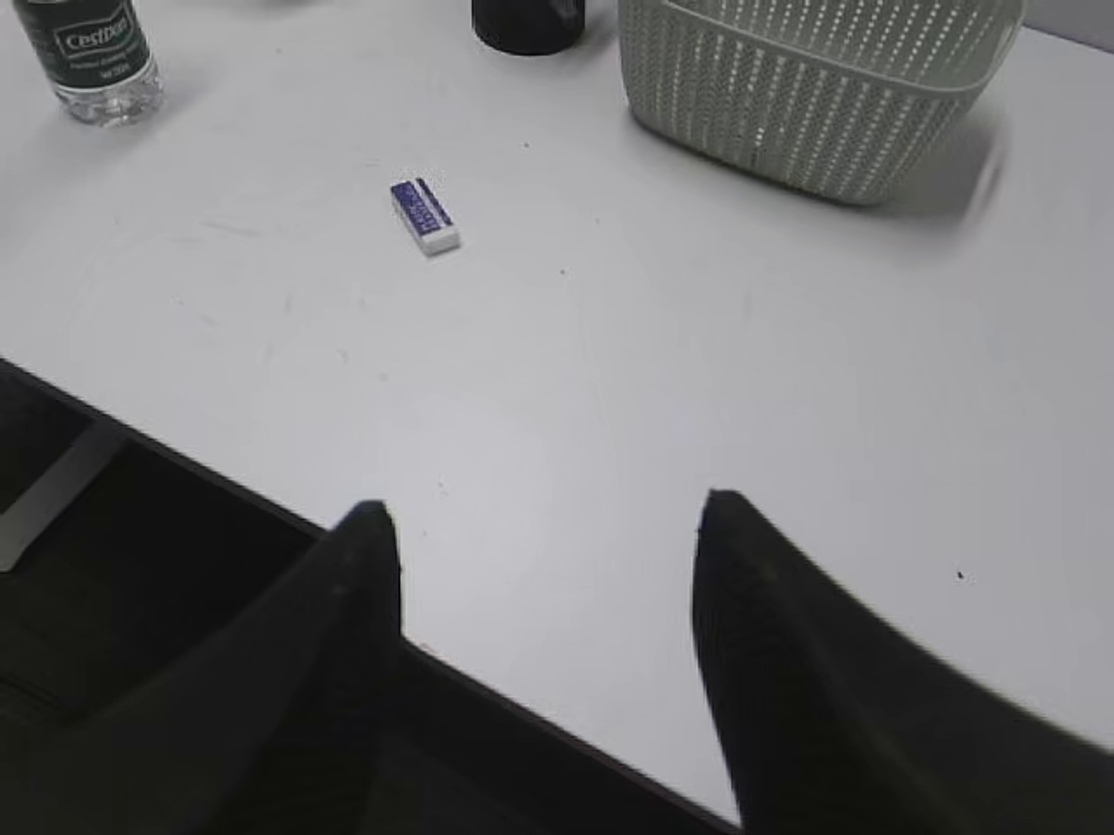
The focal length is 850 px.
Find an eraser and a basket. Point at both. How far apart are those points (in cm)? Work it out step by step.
Eraser: pixel (420, 207), depth: about 46.2 cm
Basket: pixel (822, 96), depth: about 43.7 cm
Difference in the image plane: about 21.5 cm
Depth difference = 46.2 - 43.7 = 2.5 cm
Distance = sqrt(difference in the image plane^2 + depth difference^2) = sqrt(21.5^2 + 2.5^2) = 21.6 cm
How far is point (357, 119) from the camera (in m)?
0.518
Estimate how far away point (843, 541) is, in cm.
36.9
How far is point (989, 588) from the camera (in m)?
0.360
